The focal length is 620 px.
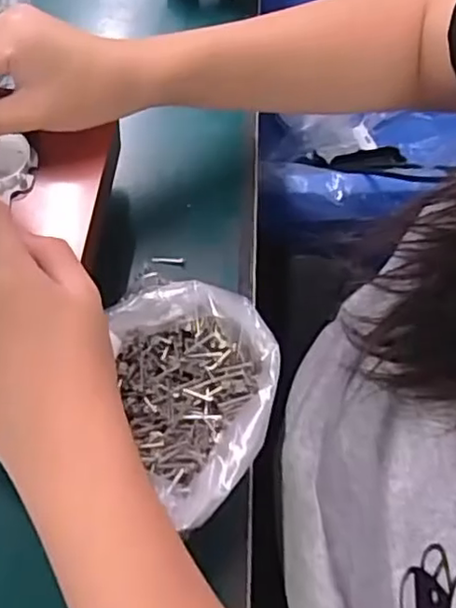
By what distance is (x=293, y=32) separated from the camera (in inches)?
13.55

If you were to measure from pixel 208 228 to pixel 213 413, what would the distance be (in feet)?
0.392

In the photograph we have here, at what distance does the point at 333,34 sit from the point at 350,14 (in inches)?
0.74

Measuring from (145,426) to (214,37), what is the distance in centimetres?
21.3

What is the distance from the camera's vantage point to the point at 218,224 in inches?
15.73

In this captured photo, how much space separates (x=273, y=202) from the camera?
0.596m

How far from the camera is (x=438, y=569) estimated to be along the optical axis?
278 mm

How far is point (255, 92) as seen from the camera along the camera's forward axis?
35.4cm

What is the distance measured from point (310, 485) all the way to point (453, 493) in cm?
18.3

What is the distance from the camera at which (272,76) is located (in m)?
0.348

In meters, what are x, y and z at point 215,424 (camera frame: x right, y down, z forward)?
(-0.008, 0.055, 0.334)

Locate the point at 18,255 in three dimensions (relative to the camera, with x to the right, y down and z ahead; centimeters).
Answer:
(-9.2, -2.2, 26.4)

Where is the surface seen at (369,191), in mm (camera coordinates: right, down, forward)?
(133, -113, 601)

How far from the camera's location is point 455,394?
0.291m

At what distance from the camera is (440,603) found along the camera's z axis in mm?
272

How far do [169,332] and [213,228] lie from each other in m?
0.089

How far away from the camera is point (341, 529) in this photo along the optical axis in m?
0.395
